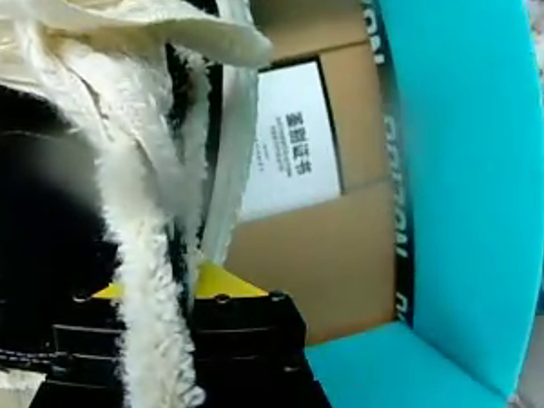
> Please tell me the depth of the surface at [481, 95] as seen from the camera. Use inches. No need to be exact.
approx. 7 inches
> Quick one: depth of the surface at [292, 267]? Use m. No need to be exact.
approx. 0.32 meters
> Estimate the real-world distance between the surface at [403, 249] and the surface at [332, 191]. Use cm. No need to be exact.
approx. 8 centimeters
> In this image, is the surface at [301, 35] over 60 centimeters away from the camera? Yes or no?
no
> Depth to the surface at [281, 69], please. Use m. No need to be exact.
approx. 0.27 meters
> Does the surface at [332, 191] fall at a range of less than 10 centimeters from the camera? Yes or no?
no
